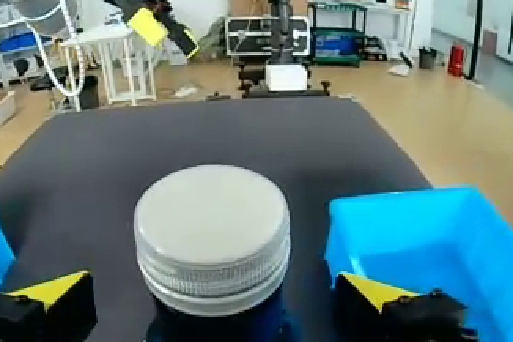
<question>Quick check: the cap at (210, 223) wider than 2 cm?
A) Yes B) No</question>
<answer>A</answer>
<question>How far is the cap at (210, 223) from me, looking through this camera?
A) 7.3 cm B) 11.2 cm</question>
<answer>A</answer>
